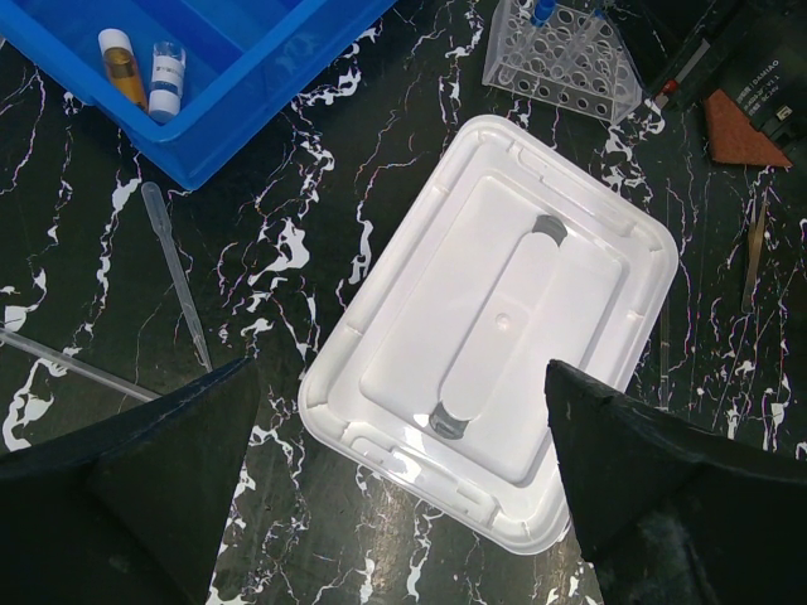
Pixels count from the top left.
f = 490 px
does the white-capped vial located at column 169, row 56 fall within 800 mm of gripper tips
Answer yes or no. -> Yes.
How far ahead of the fingertips, along the approach axis, is the amber vial located at column 116, row 47? -> 283 mm.
What is the current distance between the fingertips and the plastic pipette located at column 153, row 195? -> 287 mm.
Right or left: which way to slide the gripper toward the blue bin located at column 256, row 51? -> Left.
I need the approach-axis distance from the fingertips to the blue bin. -> 232 mm.
For alignment with the amber vial located at column 116, row 47, what lateral step should the arm take? -> Left: 206 mm.
